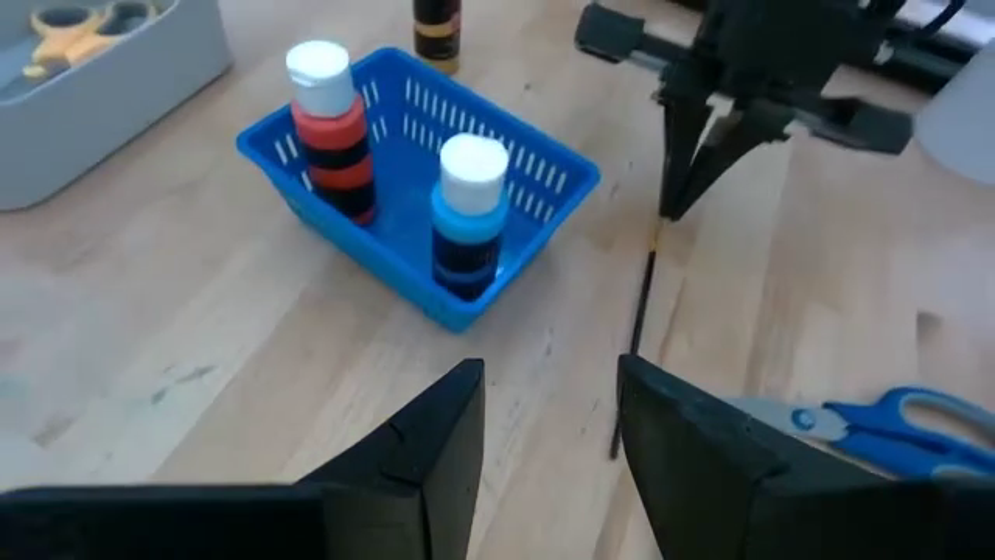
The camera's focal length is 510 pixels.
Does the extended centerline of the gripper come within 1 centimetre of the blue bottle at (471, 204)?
No.

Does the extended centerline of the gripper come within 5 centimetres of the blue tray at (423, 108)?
No.

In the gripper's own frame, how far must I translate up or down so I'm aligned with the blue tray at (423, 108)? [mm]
52 millimetres up.

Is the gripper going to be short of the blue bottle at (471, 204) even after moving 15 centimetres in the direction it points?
No.

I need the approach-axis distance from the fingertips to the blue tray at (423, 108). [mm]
Approx. 228 millimetres.

